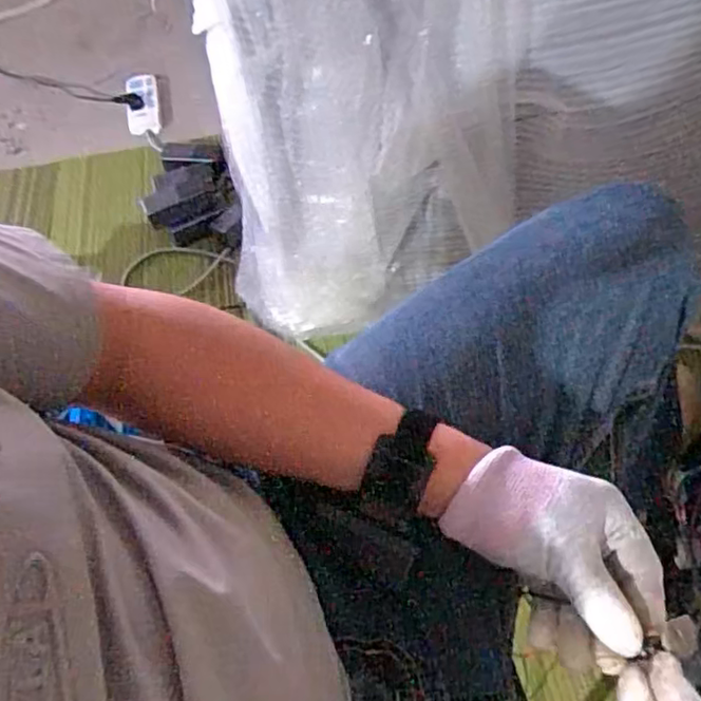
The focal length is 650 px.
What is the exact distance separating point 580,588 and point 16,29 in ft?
6.267

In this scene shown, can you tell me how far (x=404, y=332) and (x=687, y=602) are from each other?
0.531m

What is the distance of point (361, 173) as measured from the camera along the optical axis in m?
0.879

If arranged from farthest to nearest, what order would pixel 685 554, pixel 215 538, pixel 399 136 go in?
pixel 399 136
pixel 685 554
pixel 215 538

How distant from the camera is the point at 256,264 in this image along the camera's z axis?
3.493ft

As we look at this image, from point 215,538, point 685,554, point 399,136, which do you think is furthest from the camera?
point 399,136

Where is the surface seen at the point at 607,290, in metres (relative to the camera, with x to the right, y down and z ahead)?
(0.172, -0.040, 0.435)

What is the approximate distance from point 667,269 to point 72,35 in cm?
171.3

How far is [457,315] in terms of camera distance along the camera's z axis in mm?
455

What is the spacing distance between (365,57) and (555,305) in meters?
0.458

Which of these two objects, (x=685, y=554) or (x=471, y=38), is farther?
(x=471, y=38)

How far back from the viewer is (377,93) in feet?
2.578

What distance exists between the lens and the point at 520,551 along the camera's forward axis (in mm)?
358

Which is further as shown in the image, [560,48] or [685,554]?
[560,48]

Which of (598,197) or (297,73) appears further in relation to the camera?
(297,73)

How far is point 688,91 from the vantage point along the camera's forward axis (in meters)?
0.842

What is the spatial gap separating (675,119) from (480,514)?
757mm

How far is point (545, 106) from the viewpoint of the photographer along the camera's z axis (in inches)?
33.21

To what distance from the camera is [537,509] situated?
35.1cm

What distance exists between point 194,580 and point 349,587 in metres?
0.137

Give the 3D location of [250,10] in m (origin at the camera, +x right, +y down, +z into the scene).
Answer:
(-0.109, -0.371, 0.710)

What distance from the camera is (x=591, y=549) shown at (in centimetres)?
35.2

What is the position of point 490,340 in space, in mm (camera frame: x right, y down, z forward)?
(95, -7, 442)
